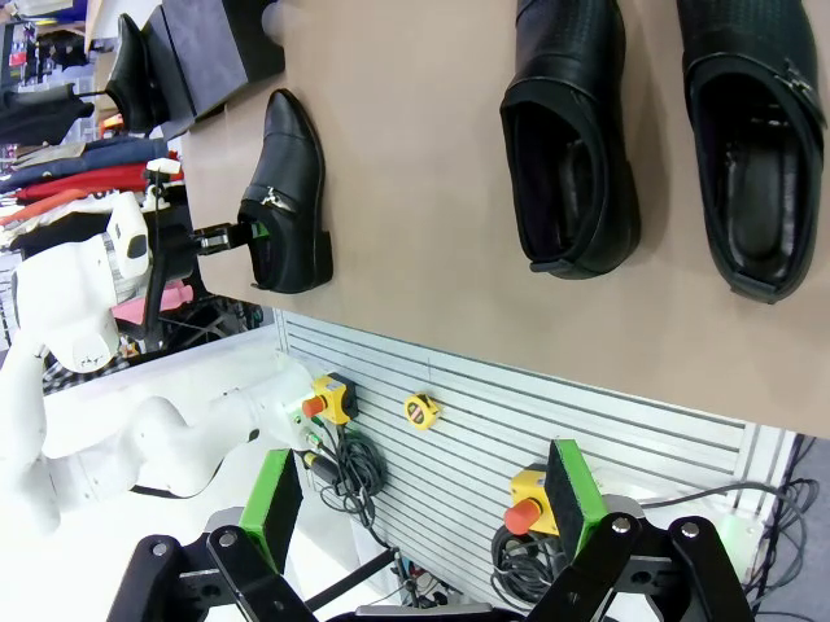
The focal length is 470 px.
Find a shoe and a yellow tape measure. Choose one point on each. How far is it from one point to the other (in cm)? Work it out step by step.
Shoe: at (575, 193), depth ≈ 31.6 cm
Yellow tape measure: at (422, 411), depth ≈ 75.7 cm
Gap in the image plane ≈ 26.1 cm
Depth gap = 75.7 - 31.6 = 44.1 cm
Distance = √(gap in the image plane² + depth gap²) = √(26.1² + 44.1²) = 51.2 cm
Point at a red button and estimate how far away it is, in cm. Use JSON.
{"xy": [525, 512], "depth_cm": 54.9}
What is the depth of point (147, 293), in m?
0.493
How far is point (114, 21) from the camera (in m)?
2.595
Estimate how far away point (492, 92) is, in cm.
37.4
